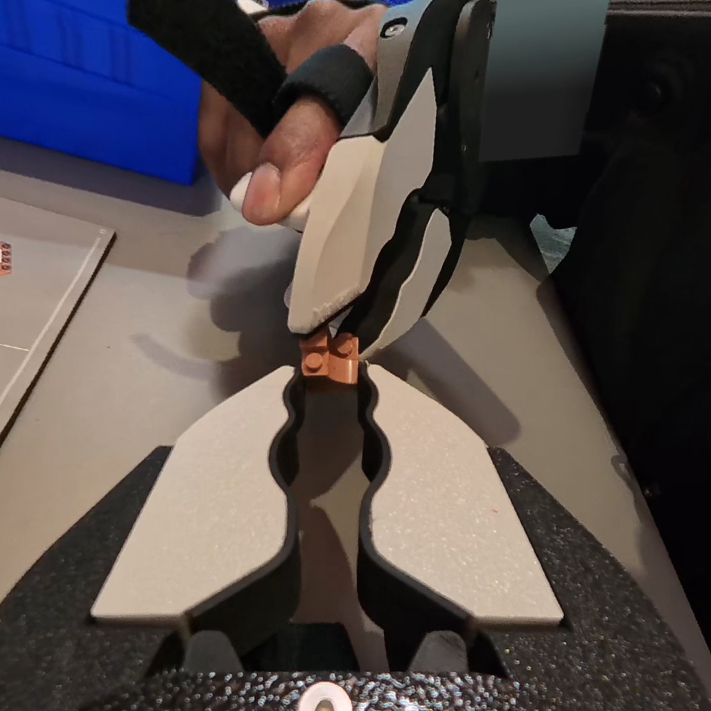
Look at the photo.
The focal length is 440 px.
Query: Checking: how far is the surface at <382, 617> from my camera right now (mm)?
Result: The surface at <382, 617> sits about 69 millimetres away.
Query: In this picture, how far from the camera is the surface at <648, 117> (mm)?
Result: About 174 millimetres from the camera.
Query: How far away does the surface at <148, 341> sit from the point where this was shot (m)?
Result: 0.206 metres or so.
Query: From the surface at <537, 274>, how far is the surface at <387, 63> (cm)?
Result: 31.0 centimetres or so.
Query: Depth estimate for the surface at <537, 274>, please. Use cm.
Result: Around 40.8 centimetres.
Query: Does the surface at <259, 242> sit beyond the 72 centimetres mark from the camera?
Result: No
